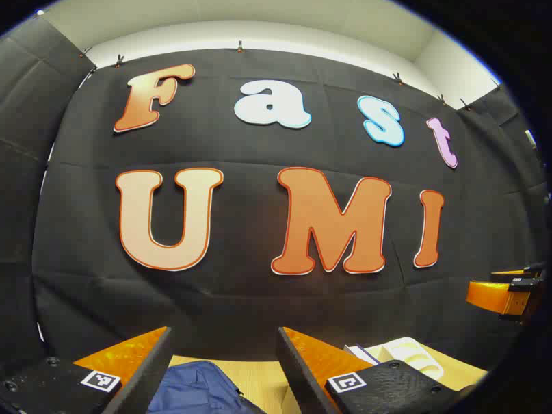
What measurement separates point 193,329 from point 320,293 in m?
0.394

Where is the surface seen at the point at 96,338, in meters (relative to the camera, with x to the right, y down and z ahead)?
(-0.567, 0.498, 0.412)

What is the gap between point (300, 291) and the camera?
57.3cm

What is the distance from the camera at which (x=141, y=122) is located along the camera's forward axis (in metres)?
0.558

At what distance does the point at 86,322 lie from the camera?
410 millimetres

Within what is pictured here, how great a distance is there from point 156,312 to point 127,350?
22.31 inches

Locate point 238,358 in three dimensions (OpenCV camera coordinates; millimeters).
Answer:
(-89, 553, 544)

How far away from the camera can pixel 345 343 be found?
0.590 metres

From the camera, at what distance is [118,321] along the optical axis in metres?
0.455

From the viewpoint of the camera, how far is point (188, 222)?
0.528 metres

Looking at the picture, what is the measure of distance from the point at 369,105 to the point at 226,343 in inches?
39.39

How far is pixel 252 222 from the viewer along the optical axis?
1.840 feet

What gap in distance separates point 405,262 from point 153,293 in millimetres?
760

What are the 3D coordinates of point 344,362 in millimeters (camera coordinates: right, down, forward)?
(40, 82, 77)

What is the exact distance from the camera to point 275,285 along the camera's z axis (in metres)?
0.560

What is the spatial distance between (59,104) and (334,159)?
106.6 cm

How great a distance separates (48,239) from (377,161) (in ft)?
3.554

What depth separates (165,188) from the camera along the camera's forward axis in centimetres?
53.5
